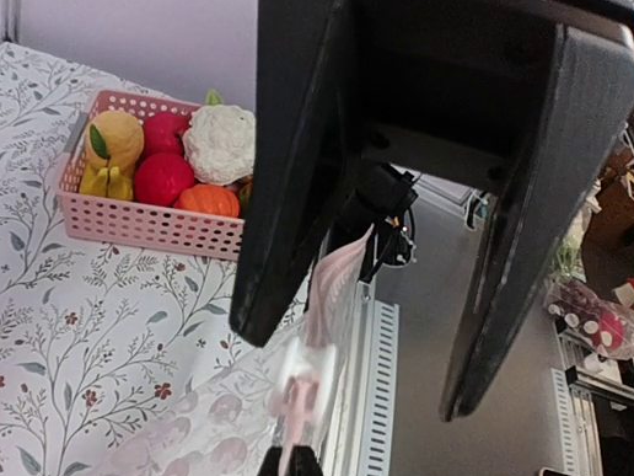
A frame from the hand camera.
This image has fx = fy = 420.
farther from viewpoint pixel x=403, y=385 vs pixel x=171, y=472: pixel x=403, y=385
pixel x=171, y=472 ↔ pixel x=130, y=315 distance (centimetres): 17.1
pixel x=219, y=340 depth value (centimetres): 43.7
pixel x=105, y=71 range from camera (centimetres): 72.1
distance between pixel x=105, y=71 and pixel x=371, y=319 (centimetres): 68.5
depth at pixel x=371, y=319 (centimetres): 54.2
